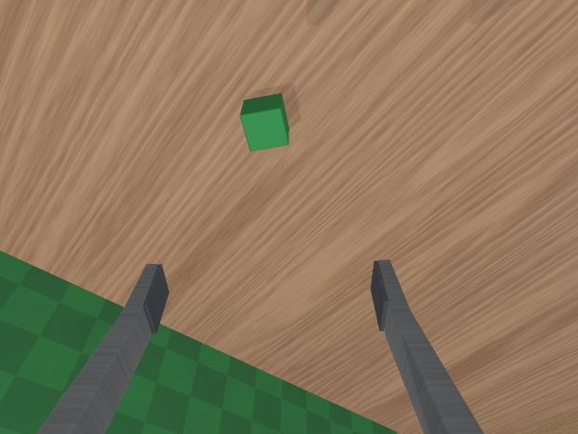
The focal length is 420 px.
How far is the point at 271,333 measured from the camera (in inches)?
18.76

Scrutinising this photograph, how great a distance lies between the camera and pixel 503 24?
0.902 ft

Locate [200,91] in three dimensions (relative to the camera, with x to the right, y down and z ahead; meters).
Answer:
(-0.065, -0.092, 0.306)

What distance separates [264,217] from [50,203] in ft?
0.618

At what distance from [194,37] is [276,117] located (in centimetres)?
7.7

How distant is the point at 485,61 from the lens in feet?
0.951

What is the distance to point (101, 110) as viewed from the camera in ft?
1.038

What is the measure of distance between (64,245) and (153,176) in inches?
5.01

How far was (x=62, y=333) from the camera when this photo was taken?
514mm

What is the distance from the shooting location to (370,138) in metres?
0.327

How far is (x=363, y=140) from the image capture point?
12.92 inches

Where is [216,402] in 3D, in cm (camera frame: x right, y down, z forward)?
(-10.0, 25.6, 59.0)

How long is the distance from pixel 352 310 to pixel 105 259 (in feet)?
0.841

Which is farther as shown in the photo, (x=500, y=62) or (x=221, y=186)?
(x=221, y=186)

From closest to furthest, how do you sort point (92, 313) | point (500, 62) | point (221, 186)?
point (500, 62) < point (221, 186) < point (92, 313)

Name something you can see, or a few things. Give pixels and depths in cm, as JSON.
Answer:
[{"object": "cube", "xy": [264, 122], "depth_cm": 28.9}]

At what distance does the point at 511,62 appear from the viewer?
290mm
